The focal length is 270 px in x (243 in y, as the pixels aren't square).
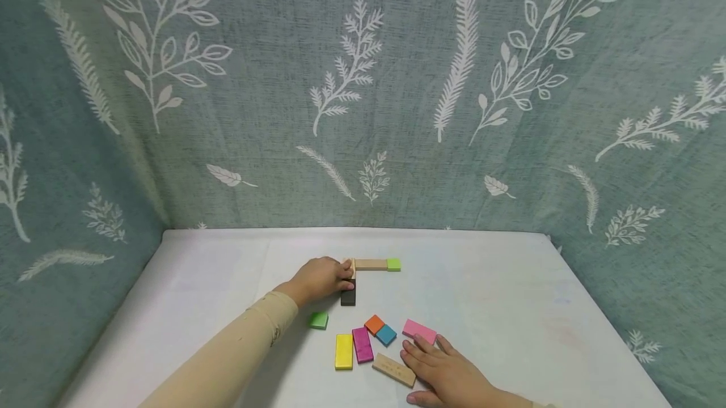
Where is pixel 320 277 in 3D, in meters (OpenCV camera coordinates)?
(-0.094, 0.150, 0.504)

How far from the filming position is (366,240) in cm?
70.0

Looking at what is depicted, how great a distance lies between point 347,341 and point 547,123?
63.7cm

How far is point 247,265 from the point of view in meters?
0.63

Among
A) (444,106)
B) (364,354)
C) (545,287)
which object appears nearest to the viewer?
(364,354)

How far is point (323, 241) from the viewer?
2.242 ft

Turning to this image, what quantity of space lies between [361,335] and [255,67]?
1.869 feet

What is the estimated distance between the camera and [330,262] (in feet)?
1.78

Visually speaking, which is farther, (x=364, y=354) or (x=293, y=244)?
(x=293, y=244)

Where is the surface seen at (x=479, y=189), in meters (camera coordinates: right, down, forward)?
(0.264, -0.040, 0.678)

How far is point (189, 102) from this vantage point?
50.4cm

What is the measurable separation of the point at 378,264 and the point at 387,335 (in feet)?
0.56

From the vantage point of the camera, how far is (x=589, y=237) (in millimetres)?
662

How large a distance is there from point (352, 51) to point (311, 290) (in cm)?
46.8

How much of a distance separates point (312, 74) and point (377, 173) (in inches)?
10.09

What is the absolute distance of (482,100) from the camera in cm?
54.2

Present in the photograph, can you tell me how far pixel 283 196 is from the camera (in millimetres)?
654

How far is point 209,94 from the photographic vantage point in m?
0.50

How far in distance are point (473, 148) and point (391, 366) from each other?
507mm

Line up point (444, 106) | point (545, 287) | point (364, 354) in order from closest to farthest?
point (364, 354) → point (444, 106) → point (545, 287)

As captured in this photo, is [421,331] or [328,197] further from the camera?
[328,197]

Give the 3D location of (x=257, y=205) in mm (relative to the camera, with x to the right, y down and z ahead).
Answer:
(-275, 3, 660)
